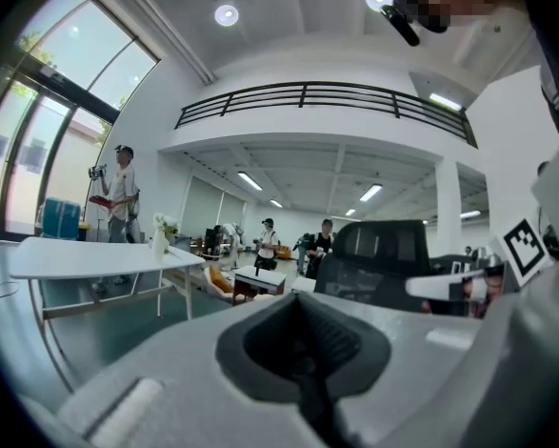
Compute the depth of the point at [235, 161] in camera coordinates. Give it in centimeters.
The point at [235, 161] sits about 344.2 cm away.

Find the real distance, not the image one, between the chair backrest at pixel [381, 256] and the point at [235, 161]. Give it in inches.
149.1 in

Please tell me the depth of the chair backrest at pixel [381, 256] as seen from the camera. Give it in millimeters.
That's 368 mm.

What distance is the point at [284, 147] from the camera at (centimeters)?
It's about 250.6 cm away.

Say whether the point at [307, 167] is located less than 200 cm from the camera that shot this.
No.

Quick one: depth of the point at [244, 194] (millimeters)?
The camera is 5928 mm from the point at [244, 194].

